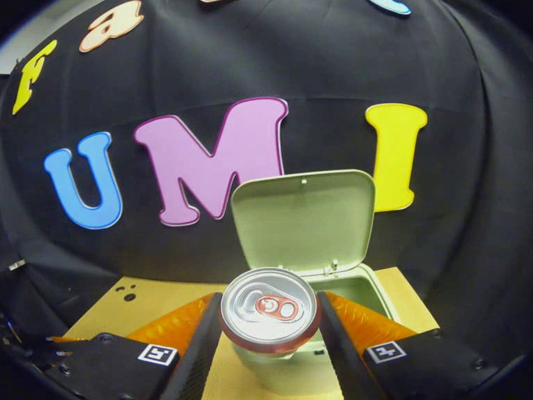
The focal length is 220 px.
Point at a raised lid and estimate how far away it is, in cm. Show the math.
Pixel: (303, 219)
Edge pixels: (238, 232), (373, 220)
Span in pixels = √((373 − 238)² + (232 − 220)²) = 136 px
Actual span ≈ 19.3 cm
Depth = focal length × actual span / span in pixels = 220 × 19.3 / 136 = 31.2 cm
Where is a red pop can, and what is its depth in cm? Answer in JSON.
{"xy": [270, 306], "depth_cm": 12.0}
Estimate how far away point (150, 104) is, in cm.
39.9
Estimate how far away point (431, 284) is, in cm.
62.8
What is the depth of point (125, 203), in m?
0.516
